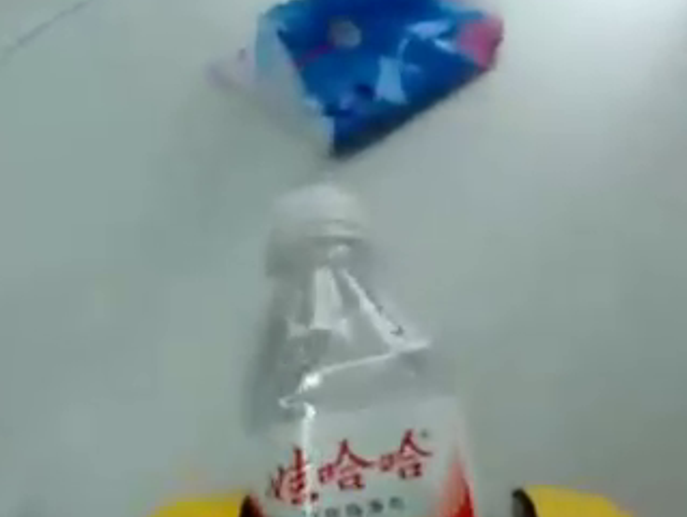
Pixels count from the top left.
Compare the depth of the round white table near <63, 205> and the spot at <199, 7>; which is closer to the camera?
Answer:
It's the round white table near <63, 205>.
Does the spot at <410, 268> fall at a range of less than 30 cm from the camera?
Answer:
yes
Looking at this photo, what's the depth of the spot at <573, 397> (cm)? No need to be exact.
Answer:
Maybe 14 cm.
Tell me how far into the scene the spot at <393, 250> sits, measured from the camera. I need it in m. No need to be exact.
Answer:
Approximately 0.17 m.
